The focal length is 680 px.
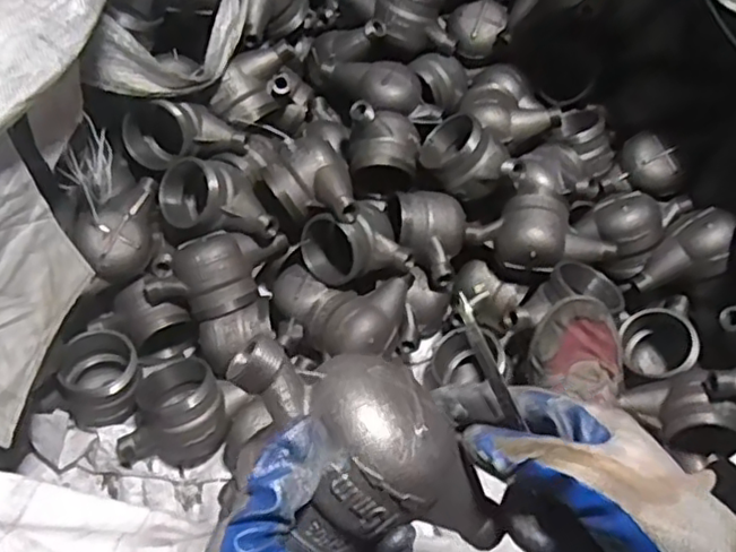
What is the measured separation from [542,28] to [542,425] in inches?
26.93

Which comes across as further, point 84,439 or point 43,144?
point 84,439

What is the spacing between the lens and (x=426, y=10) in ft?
2.757

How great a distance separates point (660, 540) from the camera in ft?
0.907

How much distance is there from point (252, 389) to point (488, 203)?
1.748 feet

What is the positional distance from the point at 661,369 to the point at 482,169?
1.020ft

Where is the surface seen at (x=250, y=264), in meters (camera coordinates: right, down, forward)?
(-0.128, -0.013, 0.745)

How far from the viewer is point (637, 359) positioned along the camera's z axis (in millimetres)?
793

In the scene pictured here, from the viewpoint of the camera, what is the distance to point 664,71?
791mm

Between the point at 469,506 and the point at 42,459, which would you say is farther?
the point at 42,459

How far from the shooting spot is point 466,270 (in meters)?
0.793

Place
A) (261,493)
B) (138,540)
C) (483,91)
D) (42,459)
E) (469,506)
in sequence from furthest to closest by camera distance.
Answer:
(483,91) → (42,459) → (138,540) → (469,506) → (261,493)

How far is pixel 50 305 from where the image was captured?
1.987 feet

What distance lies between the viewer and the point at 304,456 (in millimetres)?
276

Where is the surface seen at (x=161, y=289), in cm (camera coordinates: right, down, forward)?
(-21.8, 1.4, 72.0)

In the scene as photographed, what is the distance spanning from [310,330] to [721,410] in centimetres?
40.8

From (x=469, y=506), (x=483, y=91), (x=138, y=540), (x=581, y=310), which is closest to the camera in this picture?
(x=469, y=506)

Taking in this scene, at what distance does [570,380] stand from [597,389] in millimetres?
27

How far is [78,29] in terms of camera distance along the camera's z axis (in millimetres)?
519

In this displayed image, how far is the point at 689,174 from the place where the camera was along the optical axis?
80.2cm

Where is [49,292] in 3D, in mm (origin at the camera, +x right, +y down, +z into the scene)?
(-282, 15, 604)

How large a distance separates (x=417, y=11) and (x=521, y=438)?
652 mm
